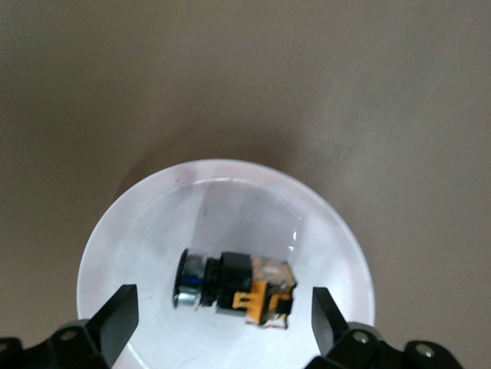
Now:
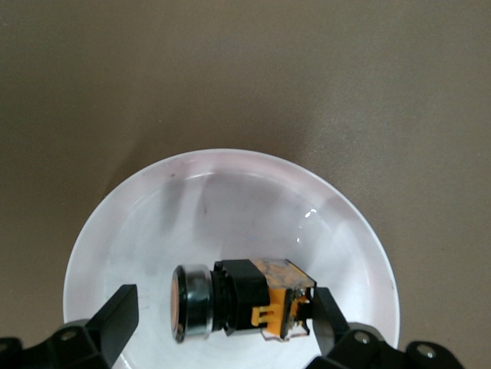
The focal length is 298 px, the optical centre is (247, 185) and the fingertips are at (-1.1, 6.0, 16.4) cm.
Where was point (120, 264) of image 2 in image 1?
[129, 257]
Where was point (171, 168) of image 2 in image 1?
[176, 174]
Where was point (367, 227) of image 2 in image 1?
[349, 234]
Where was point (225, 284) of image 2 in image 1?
[217, 269]
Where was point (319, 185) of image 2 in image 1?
[308, 195]
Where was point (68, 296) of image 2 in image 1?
[82, 284]
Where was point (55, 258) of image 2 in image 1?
[70, 251]
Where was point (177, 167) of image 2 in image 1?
[182, 173]
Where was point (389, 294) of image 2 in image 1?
[366, 293]
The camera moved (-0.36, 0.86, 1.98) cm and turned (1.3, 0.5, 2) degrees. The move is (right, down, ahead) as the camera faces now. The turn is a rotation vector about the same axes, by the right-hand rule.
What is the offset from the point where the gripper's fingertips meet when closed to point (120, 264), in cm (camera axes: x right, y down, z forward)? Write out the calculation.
Match in image 1: (129, 257)
Lens distortion: small
With the camera's turn undone = (129, 257) rotated by (-1.3, -0.5, -2) degrees = (128, 269)
Shift in x = 128 - 120 = 8 px, too small to triangulate
Depth by eye ≈ 18.0 cm
Right of the camera = (x - centre x) * depth / focal length = (120 - 247) * 18.0 / 298 = -7.7 cm
Down from the camera = (y - centre y) * depth / focal length = (264 - 185) * 18.0 / 298 = 4.8 cm
From the fingertips = (right, down, depth) - fingertips = (-7.7, 4.8, 18.0) - (-1.1, 6.0, 16.4) = (-6.6, -1.2, 1.6) cm
Between the fingers? no
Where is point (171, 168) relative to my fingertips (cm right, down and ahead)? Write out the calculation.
Match in image 1: (176, 174)
Lens distortion: small
With the camera's turn undone = (176, 174) rotated by (-1.3, -0.5, -2) degrees = (173, 183)
Shift in y = 183 - 168 = 15 px
Pixels from centre = 183 - 185 = -2 px
Depth = (focal length * move down - pixels from centre * move ahead) / shift = (298 * 0.86 - (-2) * 1.98) / 15 = (256.28 - (-3.96)) / 15 = 260.24 / 15 = 17.3 cm
Right of the camera = (x - centre x) * depth / focal length = (171 - 247) * 17.3 / 298 = -4.4 cm
Down from the camera = (y - centre y) * depth / focal length = (168 - 185) * 17.3 / 298 = -1.0 cm
From the fingertips = (right, down, depth) - fingertips = (-4.4, -1.0, 17.3) - (-1.1, 6.0, 16.4) = (-3.3, -7.0, 0.9) cm
Between the fingers? no
